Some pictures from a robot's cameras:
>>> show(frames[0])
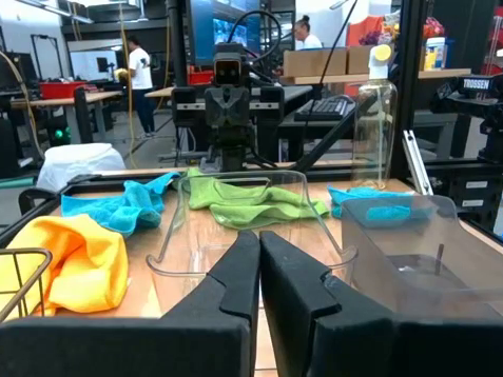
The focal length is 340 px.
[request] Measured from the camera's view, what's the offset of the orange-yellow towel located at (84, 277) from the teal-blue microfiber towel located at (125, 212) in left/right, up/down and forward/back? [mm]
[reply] Left: 11 mm / down: 68 mm / back: 130 mm
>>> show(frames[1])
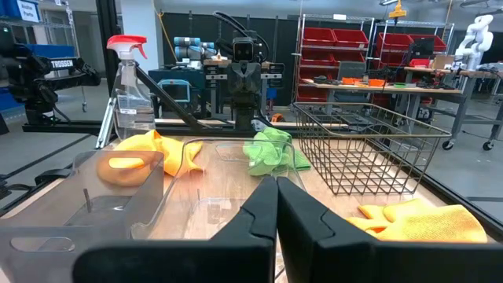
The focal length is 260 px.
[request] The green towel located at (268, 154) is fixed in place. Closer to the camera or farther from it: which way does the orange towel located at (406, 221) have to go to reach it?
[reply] Farther
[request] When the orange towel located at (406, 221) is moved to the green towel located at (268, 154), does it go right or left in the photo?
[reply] Left
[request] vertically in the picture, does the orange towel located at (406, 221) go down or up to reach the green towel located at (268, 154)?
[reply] Up
